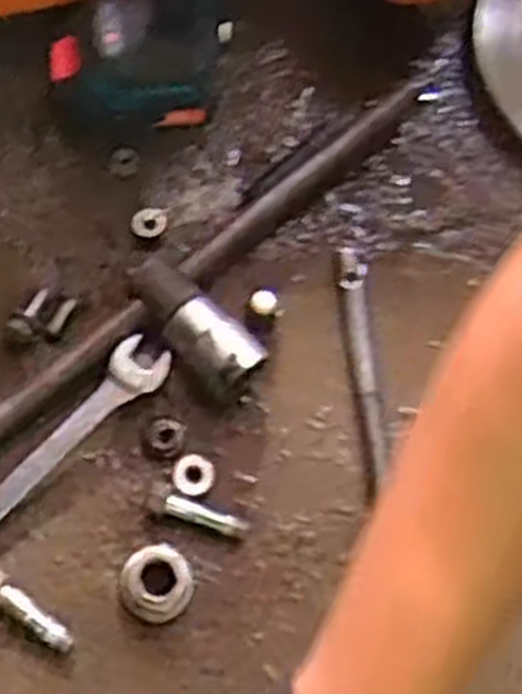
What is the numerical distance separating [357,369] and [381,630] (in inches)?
10.92

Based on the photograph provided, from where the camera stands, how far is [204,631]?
609 millimetres

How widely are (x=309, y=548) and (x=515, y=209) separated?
0.894 feet

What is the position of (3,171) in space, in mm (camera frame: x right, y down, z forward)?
(-175, -119, 671)

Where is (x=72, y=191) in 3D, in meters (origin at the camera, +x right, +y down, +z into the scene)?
(-0.127, -0.105, 0.671)

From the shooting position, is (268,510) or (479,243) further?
(479,243)

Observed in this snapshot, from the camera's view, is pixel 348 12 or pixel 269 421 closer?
pixel 269 421

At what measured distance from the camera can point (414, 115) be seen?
71.3 centimetres

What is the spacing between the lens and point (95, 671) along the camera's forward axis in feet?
1.952

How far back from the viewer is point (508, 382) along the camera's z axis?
372 mm

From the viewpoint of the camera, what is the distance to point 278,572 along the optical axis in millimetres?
624

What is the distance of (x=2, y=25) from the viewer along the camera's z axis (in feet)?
2.213

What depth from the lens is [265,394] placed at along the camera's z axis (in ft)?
2.148

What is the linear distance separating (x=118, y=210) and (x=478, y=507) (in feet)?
1.198

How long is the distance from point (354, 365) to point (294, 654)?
0.578 feet

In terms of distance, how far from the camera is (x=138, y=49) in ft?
2.094

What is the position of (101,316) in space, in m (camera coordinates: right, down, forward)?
(-0.102, -0.020, 0.644)

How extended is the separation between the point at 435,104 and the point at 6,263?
0.318 metres

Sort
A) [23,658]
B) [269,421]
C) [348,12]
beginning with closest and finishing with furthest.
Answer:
[23,658] → [269,421] → [348,12]

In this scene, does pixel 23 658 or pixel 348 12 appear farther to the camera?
pixel 348 12

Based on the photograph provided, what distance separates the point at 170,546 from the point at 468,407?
0.921 ft

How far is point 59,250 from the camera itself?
665 mm

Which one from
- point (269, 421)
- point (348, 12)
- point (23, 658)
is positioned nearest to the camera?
point (23, 658)
